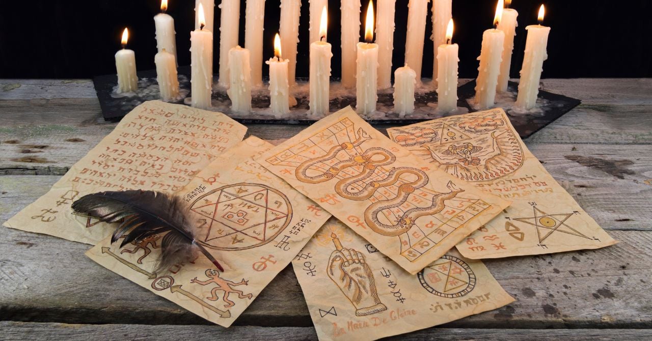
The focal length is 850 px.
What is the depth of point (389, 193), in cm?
104.9
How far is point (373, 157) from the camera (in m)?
1.127
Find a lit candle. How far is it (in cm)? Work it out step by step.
Position in the image: (320, 71)
Endpoints: (319, 115), (324, 6)
Span in the image = √((324 - 319)² + (115 - 6)²) = 109 px
Real span ≈ 15.9 cm
Distance = focal length × real span / span in the image = 850 × 15.9 / 109 = 124.0 cm
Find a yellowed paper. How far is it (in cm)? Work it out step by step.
Position in the image: (381, 190)
Endpoints: (283, 143), (469, 232)
Span in the image = √((469 - 283)² + (232 - 143)²) = 206 px
Real span ≈ 25.5 cm
Distance = focal length × real span / span in the image = 850 × 25.5 / 206 = 105.2 cm
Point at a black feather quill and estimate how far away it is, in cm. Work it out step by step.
Position in the image: (146, 222)
Endpoints: (85, 195), (223, 269)
Span in the image = √((223 - 85)² + (269 - 195)²) = 157 px
Real span ≈ 18.0 cm
Distance = focal length × real span / span in the image = 850 × 18.0 / 157 = 97.5 cm
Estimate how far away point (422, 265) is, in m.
0.936
